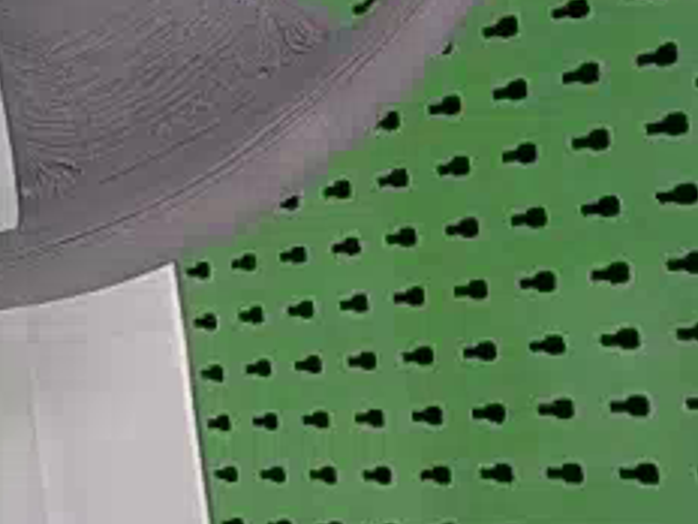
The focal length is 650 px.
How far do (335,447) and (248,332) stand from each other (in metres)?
0.131

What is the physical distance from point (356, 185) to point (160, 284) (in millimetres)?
206

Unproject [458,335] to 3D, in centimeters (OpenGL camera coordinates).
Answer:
(8.7, -6.1, -55.1)

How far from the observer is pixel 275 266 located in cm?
59.7

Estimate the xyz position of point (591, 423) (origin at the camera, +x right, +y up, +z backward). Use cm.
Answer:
(18.1, -12.3, -52.3)

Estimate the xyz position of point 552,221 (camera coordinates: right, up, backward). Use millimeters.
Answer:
(153, 31, -529)

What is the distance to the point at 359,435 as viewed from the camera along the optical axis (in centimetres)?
57.7

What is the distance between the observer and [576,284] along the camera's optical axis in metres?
0.525

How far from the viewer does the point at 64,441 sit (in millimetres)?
451

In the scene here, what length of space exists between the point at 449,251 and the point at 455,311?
5.0 cm

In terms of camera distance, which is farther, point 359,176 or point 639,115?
point 359,176

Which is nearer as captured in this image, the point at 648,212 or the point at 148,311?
the point at 648,212

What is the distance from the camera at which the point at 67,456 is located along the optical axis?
0.452 meters

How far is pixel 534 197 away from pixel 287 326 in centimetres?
23.5

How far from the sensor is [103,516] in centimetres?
47.9

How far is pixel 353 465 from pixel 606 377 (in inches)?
8.55

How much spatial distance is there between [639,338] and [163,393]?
15.49 inches

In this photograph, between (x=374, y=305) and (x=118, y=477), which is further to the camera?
(x=374, y=305)

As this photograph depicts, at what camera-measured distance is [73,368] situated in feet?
1.547

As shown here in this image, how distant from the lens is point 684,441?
19.93 inches

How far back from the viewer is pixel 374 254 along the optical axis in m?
0.570
